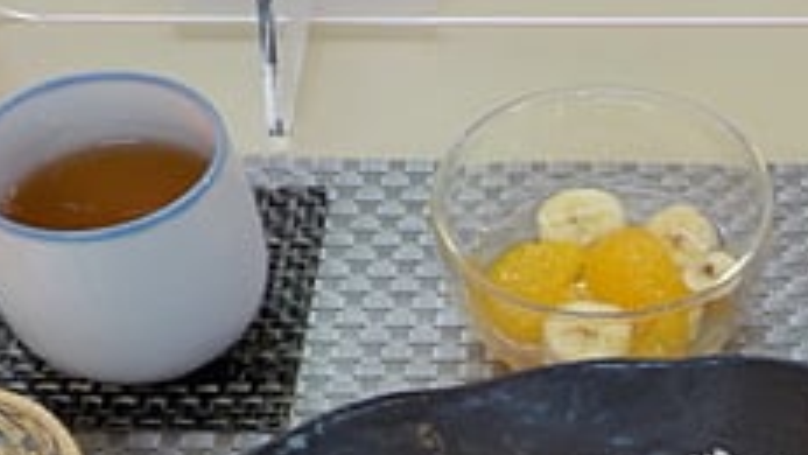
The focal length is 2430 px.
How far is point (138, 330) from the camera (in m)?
0.632
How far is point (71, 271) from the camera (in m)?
0.613
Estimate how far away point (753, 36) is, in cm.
81.7
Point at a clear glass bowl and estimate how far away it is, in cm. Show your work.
Pixel: (641, 183)
Edge pixels: (435, 225), (771, 215)
Size in pixels = sqrt((771 - 435)**2 + (225 - 215)**2) = 336 px
Actual size ~ 9.8 cm
Distance from the camera = focal length * actual size / size in pixels = 2430 * 9.8 / 336 = 70.9 cm
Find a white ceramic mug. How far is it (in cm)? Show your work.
Pixel: (120, 264)
Edge pixels: (12, 96), (211, 358)
Size in pixels = sqrt((211 - 12)**2 + (358 - 96)**2) = 329 px
Actual size ~ 8.6 cm
Distance from the camera = focal length * actual size / size in pixels = 2430 * 8.6 / 329 = 63.5 cm
